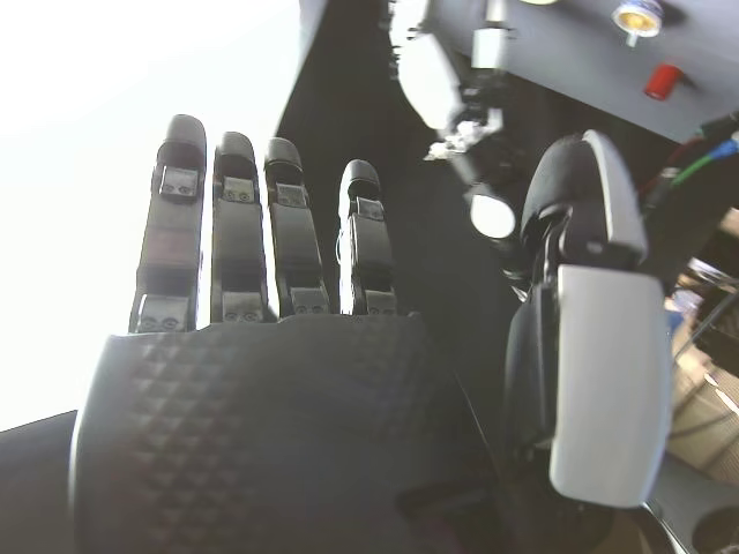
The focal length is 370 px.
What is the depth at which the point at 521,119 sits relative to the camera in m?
0.72

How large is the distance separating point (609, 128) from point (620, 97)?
12.4 centimetres

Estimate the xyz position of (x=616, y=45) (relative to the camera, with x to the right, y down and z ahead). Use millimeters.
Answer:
(300, -309, 428)

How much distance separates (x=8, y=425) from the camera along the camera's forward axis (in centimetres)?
49.4

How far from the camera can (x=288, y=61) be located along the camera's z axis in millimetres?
549

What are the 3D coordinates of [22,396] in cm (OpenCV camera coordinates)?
(-49.8, 14.1, 49.4)

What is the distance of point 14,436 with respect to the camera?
50.9 cm

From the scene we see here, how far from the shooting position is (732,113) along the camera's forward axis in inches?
16.80

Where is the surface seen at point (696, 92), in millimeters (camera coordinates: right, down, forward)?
(408, -257, 432)

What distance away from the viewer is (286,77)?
1.827ft

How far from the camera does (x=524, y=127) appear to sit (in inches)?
28.58

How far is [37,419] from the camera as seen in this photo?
1.708 ft

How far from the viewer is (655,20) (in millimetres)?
315
